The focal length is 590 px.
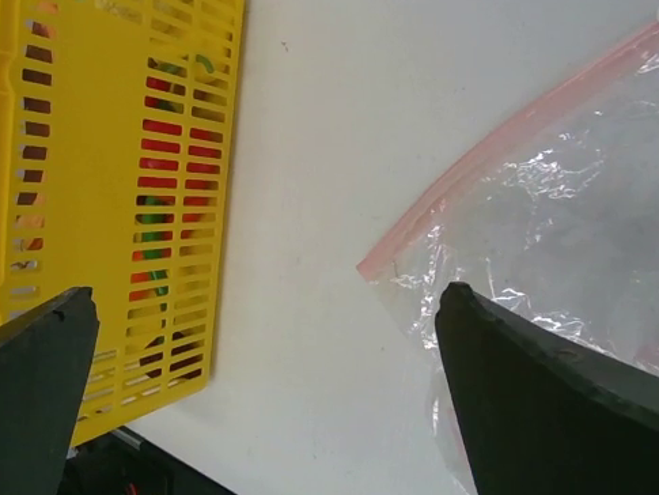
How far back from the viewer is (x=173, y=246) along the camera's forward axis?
1.545ft

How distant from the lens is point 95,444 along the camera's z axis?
0.690 m

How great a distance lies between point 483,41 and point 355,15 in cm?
10.7

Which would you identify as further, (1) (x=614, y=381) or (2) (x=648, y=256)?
(2) (x=648, y=256)

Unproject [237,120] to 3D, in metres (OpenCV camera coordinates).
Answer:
(-0.086, -0.116, 0.519)

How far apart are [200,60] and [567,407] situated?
432mm

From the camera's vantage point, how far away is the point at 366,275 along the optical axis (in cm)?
44.5

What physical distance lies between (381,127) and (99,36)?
0.680 ft

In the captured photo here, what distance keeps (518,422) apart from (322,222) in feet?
1.214

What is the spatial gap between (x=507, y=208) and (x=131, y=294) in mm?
281

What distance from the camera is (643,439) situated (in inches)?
2.83

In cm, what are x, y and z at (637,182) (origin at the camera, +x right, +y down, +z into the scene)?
(16.6, -3.6, 33.4)

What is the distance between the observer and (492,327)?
11.8 cm

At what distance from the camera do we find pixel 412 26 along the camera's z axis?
1.349 feet

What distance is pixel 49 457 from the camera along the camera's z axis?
11.3 centimetres

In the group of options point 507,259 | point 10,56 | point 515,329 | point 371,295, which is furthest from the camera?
point 371,295

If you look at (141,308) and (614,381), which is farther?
(141,308)

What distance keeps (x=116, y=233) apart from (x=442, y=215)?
9.18 inches

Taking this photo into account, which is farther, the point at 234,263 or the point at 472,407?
the point at 234,263

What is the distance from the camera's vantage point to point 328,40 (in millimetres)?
454

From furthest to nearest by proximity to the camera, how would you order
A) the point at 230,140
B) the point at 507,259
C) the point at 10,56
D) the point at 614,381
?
1. the point at 230,140
2. the point at 507,259
3. the point at 10,56
4. the point at 614,381

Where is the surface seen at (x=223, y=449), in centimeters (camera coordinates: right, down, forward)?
(-10.4, 19.3, 55.9)

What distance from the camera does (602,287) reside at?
1.140 feet
